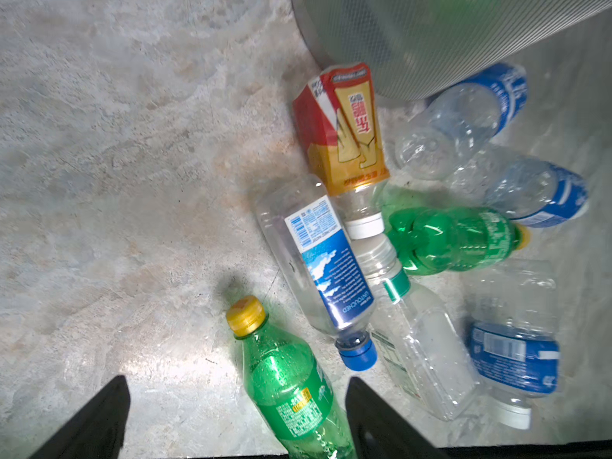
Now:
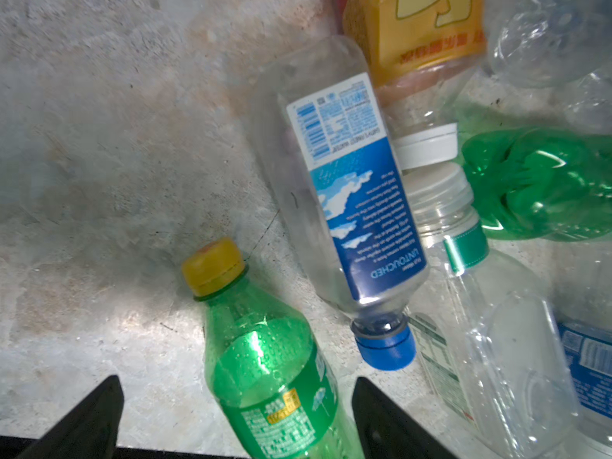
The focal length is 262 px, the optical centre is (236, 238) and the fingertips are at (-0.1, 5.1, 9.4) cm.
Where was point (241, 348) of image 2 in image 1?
[264, 368]
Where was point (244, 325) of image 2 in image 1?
[264, 352]
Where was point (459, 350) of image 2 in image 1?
[402, 350]
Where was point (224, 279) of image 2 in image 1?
[256, 324]
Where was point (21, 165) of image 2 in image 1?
[109, 260]
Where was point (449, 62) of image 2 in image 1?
[370, 185]
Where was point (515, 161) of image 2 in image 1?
[416, 231]
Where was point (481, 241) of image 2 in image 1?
[405, 280]
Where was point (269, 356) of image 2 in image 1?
[287, 369]
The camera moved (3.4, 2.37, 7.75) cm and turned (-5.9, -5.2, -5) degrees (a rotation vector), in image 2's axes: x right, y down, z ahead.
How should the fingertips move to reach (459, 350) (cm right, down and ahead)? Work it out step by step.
Match in image 1: (402, 350)
Lens distortion: small
Without the rotation = (402, 350) rotated by (5.9, 5.2, 5) degrees = (420, 340)
Disparity in x = 420 - 459 = -39 px
Pixels from centre = 420 - 236 = 184 px
Depth = (focal length · move right - pixels from centre · move ahead) / disparity = (262 · 3.4 - 184 · 7.75) / (-39) = (890.8 - 1426) / (-39) = -535.2 / (-39) = 13.7 cm
Right of the camera ≈ 11.7 cm
Down from the camera ≈ 5.5 cm
From the fingertips = (right, down, depth) - fingertips = (11.7, 5.5, 13.7) - (-0.1, 5.1, 9.4) = (11.8, 0.4, 4.3) cm
If I closed now, would that point be between the fingertips? no
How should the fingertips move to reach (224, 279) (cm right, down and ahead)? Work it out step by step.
Match in image 1: (256, 324)
Lens distortion: small
Without the rotation = (256, 324) rotated by (5.9, 5.2, 5) degrees = (273, 298)
Disparity in x = 273 - 224 = 49 px
Pixels from centre = 273 - 236 = 37 px
Depth = (focal length · move right - pixels from centre · move ahead) / disparity = (262 · 3.4 - 37 · 7.75) / 49 = (890.8 - 286.75) / 49 = 604.05 / 49 = 12.3 cm
Right of the camera = (x - centre x) · depth / focal length = (224 - 236) · 12.3 / 262 = -0.6 cm
Down from the camera = (y - centre y) · depth / focal length = (279 - 238) · 12.3 / 262 = 1.9 cm
From the fingertips = (right, down, depth) - fingertips = (-0.6, 1.9, 12.3) - (-0.1, 5.1, 9.4) = (-0.5, -3.2, 2.9) cm
If I closed now, would that point be between the fingertips? no
